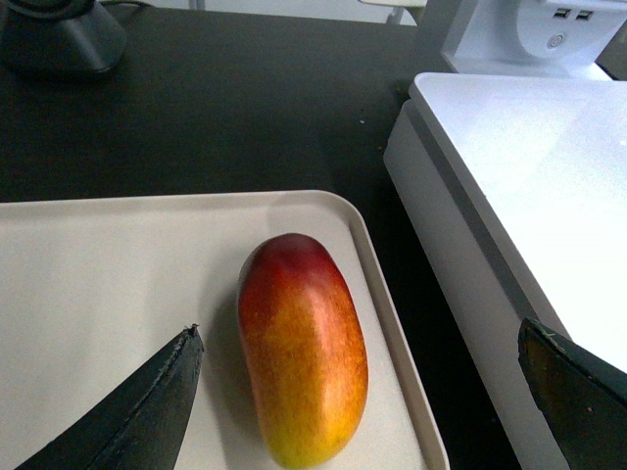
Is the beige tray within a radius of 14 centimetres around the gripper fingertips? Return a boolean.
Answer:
false
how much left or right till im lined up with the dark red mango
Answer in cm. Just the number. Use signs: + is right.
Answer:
-1.8
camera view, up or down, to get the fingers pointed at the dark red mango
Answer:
down
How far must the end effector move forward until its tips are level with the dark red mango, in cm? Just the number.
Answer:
4.8
